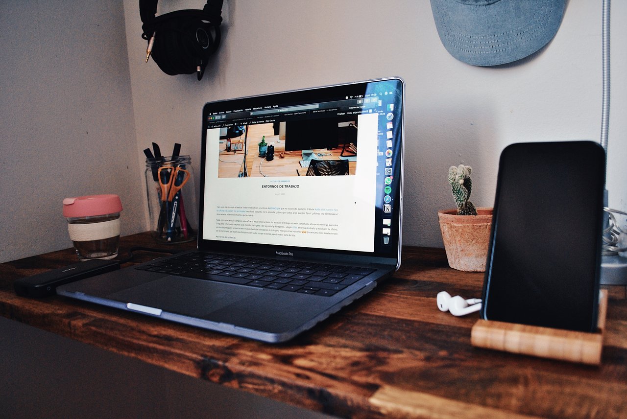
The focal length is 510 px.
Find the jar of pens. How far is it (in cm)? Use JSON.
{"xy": [172, 197], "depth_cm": 75.2}
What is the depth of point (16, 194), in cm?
70.6
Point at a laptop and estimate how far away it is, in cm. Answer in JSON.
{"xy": [279, 215], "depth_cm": 59.3}
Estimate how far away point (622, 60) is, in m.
0.519
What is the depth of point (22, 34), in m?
0.710
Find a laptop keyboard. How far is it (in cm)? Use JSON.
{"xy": [262, 272], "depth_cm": 52.0}
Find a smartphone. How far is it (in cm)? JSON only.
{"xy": [546, 235], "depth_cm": 38.7}
